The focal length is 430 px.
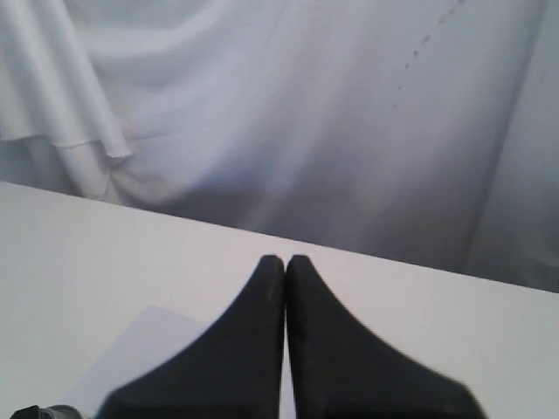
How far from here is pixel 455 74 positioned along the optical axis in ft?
2.17

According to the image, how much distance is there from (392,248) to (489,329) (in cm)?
37.5

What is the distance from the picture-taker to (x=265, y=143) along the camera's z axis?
84.6 centimetres

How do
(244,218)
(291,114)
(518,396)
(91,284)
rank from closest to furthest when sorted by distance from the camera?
(518,396) < (91,284) < (291,114) < (244,218)

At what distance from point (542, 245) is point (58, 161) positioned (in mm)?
1028

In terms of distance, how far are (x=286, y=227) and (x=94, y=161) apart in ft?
1.53

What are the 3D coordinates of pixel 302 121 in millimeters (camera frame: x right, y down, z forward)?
(45, -130, 798)

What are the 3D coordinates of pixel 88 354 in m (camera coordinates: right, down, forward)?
(-0.237, 0.204, 0.544)

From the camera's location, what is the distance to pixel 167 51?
2.585ft

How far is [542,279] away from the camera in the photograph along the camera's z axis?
2.407 feet

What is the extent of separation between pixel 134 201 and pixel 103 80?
0.991 ft

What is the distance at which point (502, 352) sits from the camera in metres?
0.48

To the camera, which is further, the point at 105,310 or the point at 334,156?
the point at 334,156

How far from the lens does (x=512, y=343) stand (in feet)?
1.62

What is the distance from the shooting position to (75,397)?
495 mm

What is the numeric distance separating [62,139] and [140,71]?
24.5cm

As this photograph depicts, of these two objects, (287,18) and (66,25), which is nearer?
(287,18)

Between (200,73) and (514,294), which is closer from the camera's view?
(514,294)

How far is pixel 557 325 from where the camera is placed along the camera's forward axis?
1.657ft

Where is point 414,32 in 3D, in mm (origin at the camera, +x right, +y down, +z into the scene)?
(203, -238, 648)

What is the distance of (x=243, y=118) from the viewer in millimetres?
812

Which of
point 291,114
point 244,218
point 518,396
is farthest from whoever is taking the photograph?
point 244,218

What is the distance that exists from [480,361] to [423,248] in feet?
1.26
